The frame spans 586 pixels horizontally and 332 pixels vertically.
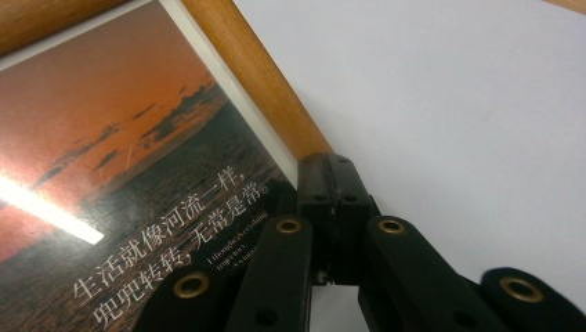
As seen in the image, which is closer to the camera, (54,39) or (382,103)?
(54,39)

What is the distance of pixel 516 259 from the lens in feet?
0.401

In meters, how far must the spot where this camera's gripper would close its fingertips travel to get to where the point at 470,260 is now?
0.072

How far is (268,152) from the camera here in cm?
9.2

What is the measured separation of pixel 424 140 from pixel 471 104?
1.56 inches

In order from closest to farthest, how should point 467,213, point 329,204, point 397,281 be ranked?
1. point 397,281
2. point 329,204
3. point 467,213

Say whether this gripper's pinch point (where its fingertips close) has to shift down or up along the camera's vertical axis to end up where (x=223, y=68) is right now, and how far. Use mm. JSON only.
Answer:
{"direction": "up", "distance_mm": 36}

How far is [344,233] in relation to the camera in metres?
0.076

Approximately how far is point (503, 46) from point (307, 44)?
0.125 meters

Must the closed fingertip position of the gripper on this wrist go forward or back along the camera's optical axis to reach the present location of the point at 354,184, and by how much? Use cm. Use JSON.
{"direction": "back", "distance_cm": 3.0}

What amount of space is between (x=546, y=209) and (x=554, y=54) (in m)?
0.114

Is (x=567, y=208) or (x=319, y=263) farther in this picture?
(x=567, y=208)

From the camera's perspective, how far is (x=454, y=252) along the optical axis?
0.124 meters

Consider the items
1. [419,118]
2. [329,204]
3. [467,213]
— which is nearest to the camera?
[329,204]

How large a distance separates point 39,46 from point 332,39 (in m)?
0.156

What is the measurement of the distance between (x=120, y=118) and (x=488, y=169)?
155 millimetres

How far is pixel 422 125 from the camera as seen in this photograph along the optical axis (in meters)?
0.158

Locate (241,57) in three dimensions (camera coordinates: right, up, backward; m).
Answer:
(-0.016, 0.033, -0.091)

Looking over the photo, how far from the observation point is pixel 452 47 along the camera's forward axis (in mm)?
189

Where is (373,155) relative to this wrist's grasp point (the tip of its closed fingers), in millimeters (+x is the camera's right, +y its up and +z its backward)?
(31, 12, -36)

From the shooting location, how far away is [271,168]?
92 millimetres

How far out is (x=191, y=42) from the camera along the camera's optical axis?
0.089 metres

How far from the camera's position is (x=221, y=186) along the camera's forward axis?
85 mm

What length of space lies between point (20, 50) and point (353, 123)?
0.428 feet

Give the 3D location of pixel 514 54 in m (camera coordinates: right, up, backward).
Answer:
(0.139, 0.069, -0.186)

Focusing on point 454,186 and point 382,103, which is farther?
point 382,103

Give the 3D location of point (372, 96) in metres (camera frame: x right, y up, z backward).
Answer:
(0.045, 0.039, -0.168)
